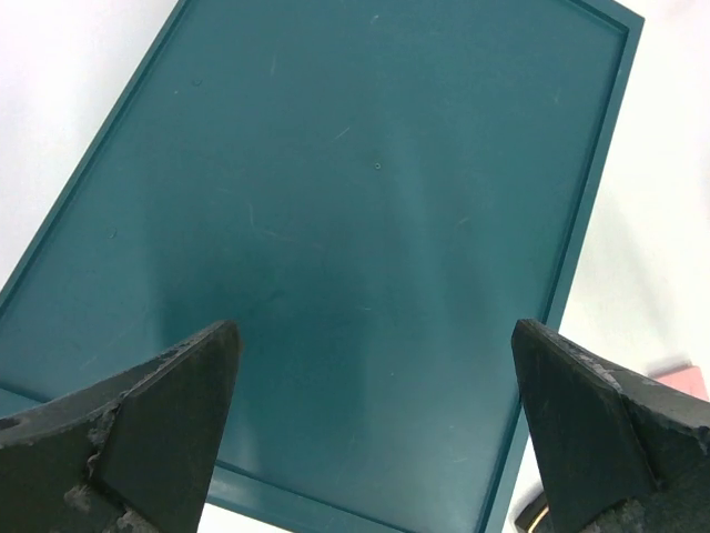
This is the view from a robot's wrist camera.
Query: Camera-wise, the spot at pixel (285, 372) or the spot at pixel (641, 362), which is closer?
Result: Closer: the spot at pixel (285, 372)
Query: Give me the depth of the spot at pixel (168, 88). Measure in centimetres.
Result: Maybe 23.8 cm.
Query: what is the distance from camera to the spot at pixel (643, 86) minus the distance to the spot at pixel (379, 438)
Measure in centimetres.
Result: 27.2 cm more distance.
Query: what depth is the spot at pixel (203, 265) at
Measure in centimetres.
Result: 21.7 cm or so.
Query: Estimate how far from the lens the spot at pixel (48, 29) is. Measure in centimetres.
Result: Close to 36.1 cm.
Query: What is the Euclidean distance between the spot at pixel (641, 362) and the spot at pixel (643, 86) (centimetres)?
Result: Roughly 28.5 cm.
